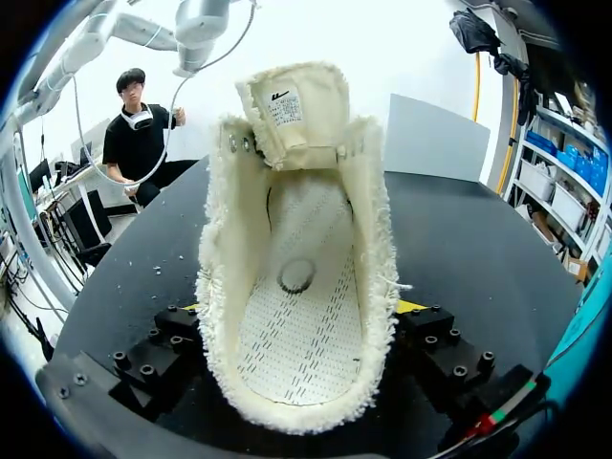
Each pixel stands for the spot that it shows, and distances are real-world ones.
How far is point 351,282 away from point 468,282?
111mm

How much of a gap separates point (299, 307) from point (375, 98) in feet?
4.805

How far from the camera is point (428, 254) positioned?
157 mm

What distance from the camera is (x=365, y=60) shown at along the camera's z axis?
38.84 inches

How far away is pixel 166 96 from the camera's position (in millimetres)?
1054

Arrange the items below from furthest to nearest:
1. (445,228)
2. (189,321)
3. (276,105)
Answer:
(445,228) > (276,105) > (189,321)

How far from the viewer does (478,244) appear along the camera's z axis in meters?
0.167

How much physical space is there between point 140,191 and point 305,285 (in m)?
1.216

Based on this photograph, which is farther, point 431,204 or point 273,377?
point 431,204

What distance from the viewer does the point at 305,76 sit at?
0.368 feet

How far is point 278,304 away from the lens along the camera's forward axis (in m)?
0.105

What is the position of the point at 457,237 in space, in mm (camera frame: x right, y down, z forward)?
(166, 12, 178)

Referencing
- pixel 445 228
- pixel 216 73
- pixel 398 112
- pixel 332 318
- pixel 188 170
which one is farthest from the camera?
pixel 216 73

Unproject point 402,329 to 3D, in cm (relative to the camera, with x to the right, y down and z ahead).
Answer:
(3.9, 4.2, 6.9)

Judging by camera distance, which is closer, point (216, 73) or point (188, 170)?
point (188, 170)

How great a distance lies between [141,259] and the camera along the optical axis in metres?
0.140

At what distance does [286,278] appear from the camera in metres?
0.122

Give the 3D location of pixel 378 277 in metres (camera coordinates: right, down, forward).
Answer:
(0.026, 0.019, 0.070)

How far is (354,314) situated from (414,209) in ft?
0.585

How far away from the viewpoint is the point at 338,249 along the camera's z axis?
146mm

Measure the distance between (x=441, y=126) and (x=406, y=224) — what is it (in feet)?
0.814

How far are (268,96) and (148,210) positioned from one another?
22.2 cm

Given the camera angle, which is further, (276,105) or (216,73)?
(216,73)
